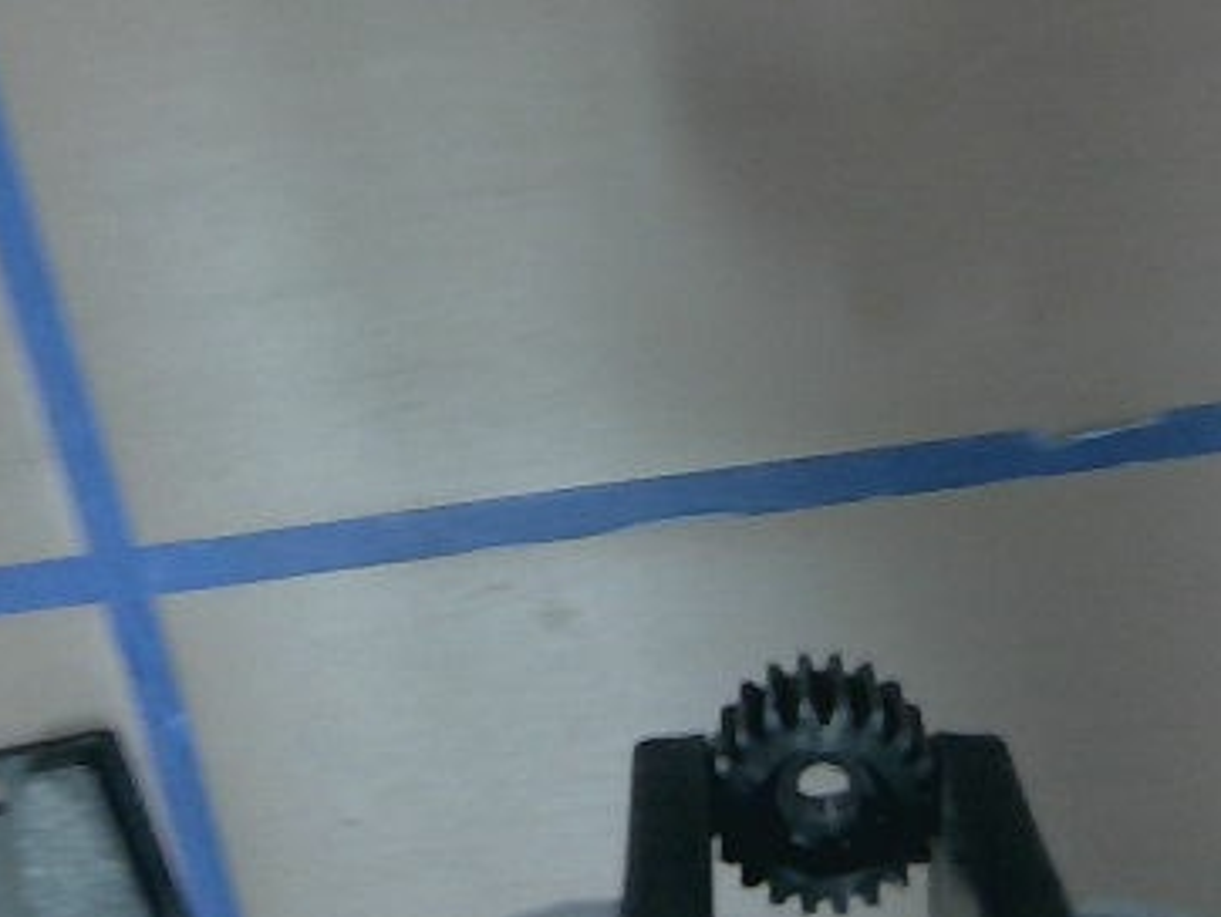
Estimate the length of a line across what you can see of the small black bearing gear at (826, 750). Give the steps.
Actual size ~ 2.4 cm
Opposite edges: (826, 665), (826, 901)
Size in pixels = 901 - 665 = 236 px
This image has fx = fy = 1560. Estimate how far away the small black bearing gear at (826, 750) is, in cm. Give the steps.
Depth = focal length * actual size / size in pixels = 1560 * 2.4 / 236 = 15.9 cm
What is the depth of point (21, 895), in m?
0.313
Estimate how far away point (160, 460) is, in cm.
29.2
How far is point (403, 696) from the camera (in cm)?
30.3
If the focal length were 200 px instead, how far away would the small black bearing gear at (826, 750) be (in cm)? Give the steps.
Depth = focal length * actual size / size in pixels = 200 * 2.4 / 236 = 2.0 cm
